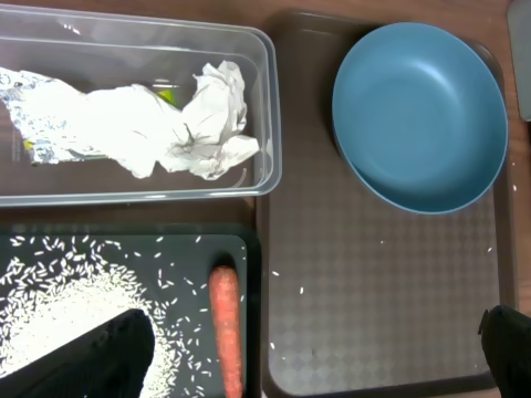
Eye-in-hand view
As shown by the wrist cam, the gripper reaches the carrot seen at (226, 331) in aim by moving down.
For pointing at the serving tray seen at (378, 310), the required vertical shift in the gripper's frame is down.
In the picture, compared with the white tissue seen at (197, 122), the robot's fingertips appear lower.
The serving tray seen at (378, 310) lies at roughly 39 centimeters from the camera.
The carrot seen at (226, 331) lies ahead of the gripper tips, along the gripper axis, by 17 centimeters.
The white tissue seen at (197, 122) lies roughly 27 centimeters from the fingertips.
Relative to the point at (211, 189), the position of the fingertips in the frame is lower.
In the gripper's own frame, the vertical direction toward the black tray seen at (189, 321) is down.
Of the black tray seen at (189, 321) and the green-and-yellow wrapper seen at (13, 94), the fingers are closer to the black tray.
